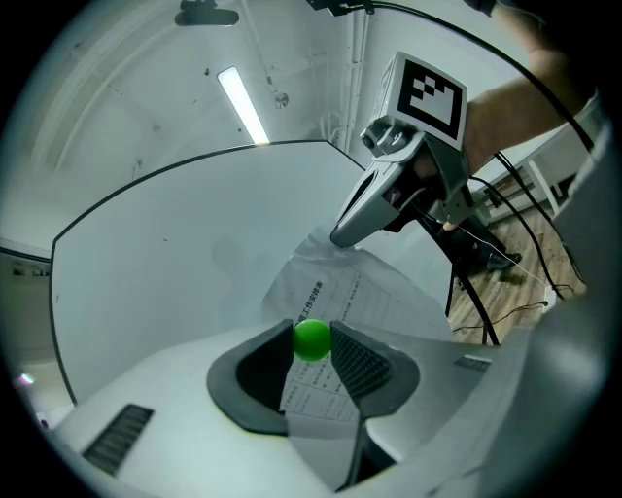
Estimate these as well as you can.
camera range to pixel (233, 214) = 28.4 cm
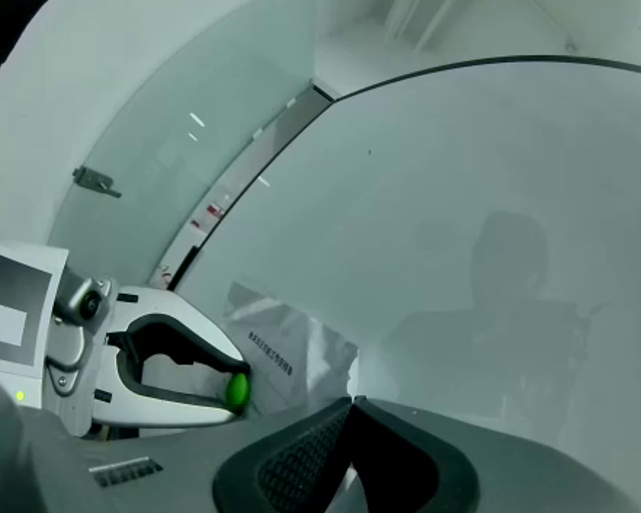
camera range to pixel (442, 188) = 13.8 cm
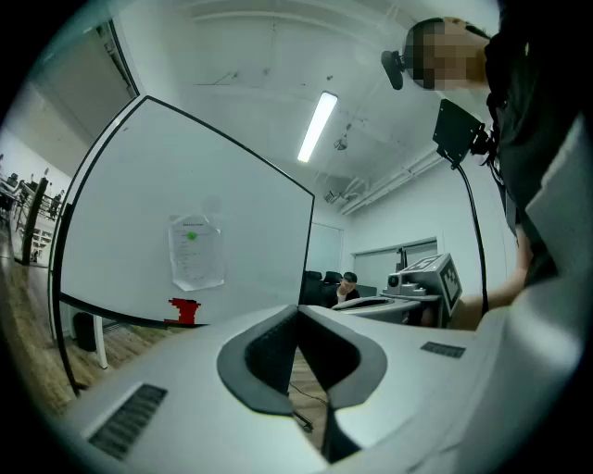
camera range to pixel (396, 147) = 195.8 cm
